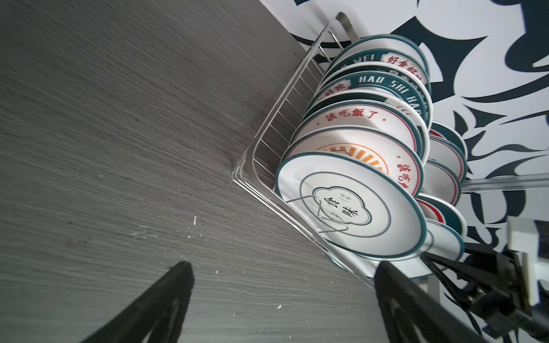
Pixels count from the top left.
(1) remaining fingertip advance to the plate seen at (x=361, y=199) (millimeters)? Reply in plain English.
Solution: The approach depth from the fingertips to the plate seen at (x=361, y=199) is about 119 millimeters.
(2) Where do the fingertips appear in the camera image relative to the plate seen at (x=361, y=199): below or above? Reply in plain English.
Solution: The fingertips appear below the plate seen at (x=361, y=199) in the camera image.
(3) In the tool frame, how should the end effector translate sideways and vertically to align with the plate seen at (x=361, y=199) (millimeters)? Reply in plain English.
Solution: The alignment correction needed for the plate seen at (x=361, y=199) in the gripper's own frame is 94 millimeters to the right and 46 millimeters down.
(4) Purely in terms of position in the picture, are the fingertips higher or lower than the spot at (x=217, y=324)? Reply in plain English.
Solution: The fingertips are higher in the picture.
